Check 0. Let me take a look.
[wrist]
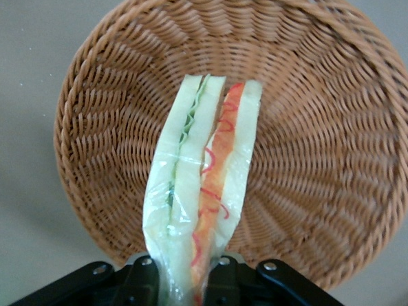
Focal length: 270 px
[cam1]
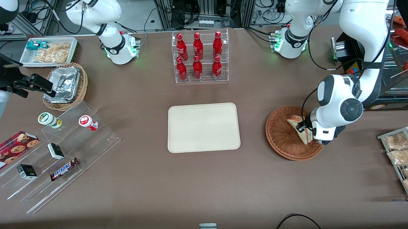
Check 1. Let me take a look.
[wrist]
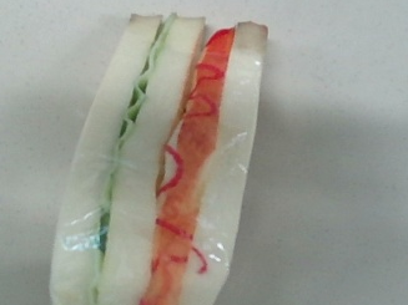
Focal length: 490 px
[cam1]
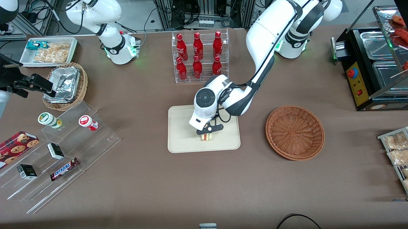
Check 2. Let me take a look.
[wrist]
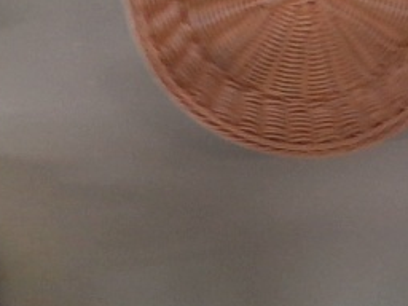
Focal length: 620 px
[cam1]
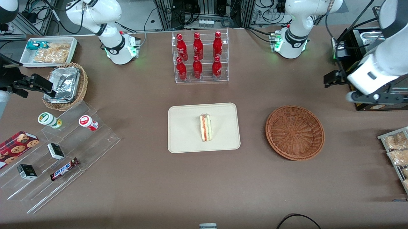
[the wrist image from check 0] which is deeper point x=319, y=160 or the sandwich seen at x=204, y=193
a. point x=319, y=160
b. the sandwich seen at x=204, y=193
a. point x=319, y=160
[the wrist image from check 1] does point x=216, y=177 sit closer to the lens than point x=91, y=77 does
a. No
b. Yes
b. Yes
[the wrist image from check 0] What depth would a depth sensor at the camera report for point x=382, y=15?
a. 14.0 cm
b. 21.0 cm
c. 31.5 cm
b. 21.0 cm
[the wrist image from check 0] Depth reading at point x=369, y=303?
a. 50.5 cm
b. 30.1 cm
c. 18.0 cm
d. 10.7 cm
b. 30.1 cm
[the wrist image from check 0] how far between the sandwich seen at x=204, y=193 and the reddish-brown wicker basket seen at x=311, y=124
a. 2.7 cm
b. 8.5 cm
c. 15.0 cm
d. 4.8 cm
c. 15.0 cm
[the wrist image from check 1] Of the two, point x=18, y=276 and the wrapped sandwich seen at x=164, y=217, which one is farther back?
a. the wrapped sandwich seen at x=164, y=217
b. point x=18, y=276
b. point x=18, y=276
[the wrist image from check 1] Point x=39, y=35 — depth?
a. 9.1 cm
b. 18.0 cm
b. 18.0 cm
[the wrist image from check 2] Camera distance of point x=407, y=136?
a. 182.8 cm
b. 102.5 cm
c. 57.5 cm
c. 57.5 cm
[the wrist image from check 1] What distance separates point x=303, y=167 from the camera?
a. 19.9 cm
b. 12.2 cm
a. 19.9 cm
